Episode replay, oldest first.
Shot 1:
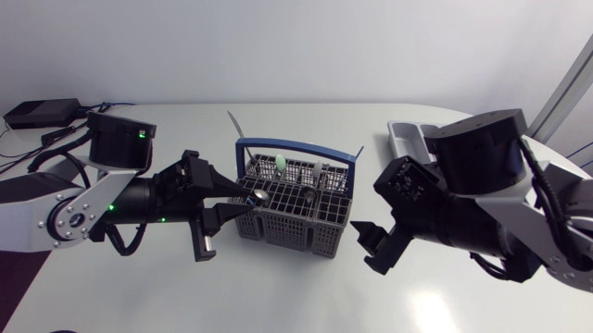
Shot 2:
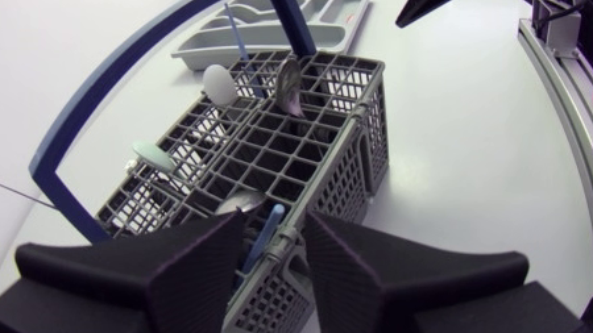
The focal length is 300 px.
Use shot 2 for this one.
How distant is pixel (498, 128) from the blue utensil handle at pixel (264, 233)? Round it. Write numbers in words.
twenty-nine centimetres

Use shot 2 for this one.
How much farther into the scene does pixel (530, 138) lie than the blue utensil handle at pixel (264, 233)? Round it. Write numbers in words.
eleven centimetres

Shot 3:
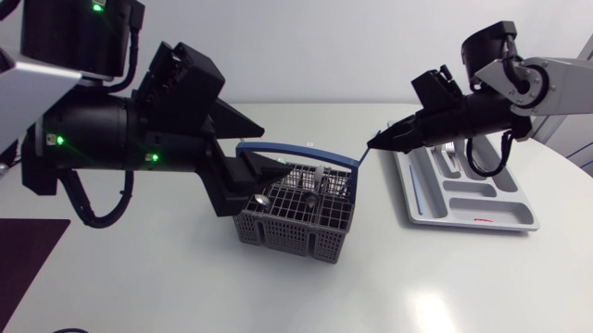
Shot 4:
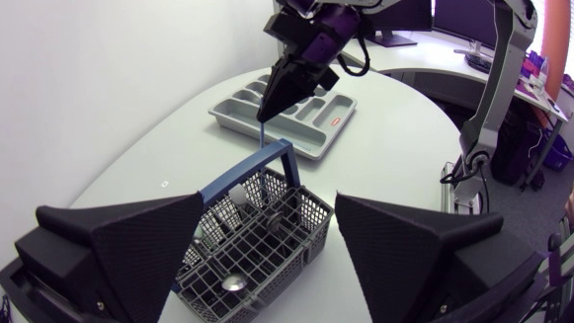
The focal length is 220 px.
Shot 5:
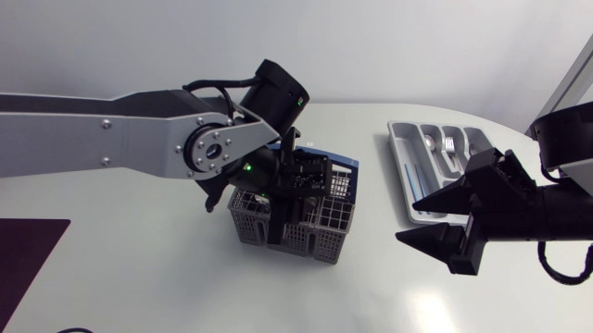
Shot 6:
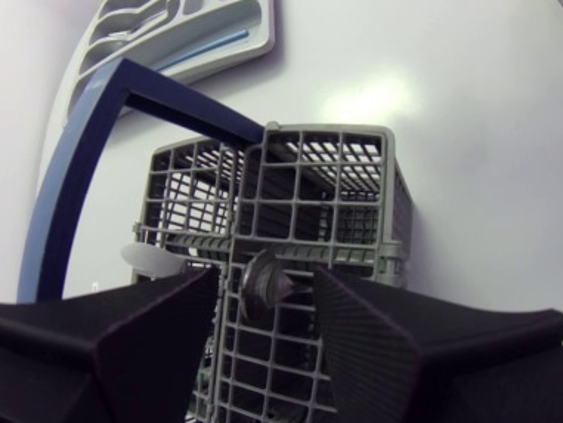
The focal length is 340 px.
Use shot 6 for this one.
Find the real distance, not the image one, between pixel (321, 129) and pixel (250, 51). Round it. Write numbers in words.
twenty centimetres

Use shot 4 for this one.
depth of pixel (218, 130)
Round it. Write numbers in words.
sixty-four centimetres

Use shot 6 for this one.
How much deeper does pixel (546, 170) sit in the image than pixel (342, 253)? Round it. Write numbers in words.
six centimetres

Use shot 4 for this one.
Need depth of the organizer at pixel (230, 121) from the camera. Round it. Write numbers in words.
fifty-eight centimetres

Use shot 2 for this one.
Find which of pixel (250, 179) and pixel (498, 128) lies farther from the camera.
pixel (498, 128)

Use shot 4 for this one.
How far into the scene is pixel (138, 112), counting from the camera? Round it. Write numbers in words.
sixty-three centimetres

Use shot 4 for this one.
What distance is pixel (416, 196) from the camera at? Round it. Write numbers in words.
forty-two centimetres

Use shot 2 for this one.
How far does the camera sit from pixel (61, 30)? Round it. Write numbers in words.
forty-eight centimetres

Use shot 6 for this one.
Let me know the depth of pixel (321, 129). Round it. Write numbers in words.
fifteen centimetres

